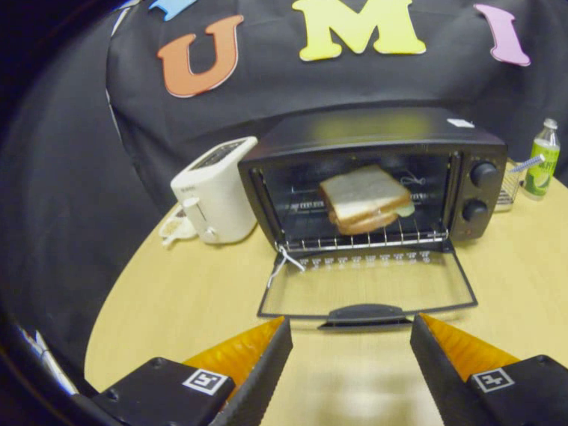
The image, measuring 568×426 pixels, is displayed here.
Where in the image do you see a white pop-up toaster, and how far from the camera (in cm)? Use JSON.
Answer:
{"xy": [215, 192], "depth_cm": 36.7}

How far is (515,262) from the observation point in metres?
0.215

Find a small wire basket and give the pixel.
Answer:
(510, 186)

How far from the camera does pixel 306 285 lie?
1.055 feet

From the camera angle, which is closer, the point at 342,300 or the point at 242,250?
the point at 342,300

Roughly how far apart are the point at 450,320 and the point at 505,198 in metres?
0.273

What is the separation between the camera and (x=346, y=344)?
9.10 inches

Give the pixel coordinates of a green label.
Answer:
(542, 159)

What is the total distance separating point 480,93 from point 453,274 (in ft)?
1.957

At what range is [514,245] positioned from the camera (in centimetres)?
23.8

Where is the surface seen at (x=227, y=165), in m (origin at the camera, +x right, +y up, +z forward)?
(-0.097, 0.088, 0.387)

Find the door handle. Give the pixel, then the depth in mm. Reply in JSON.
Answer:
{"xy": [366, 314], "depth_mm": 234}

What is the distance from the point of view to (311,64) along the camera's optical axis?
51.2 centimetres

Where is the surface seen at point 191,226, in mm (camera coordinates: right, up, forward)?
(-220, -31, 532)

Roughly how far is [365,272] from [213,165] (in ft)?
1.015

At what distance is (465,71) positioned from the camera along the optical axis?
0.397m

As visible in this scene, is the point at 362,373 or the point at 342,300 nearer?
the point at 362,373

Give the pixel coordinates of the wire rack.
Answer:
[364, 239]

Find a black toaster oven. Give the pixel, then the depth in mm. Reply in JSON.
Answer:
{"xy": [382, 140], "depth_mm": 222}

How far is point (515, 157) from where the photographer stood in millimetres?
469

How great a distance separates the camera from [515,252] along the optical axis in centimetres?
22.7

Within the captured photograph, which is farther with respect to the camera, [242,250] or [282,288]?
[242,250]

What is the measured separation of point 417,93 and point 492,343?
637mm
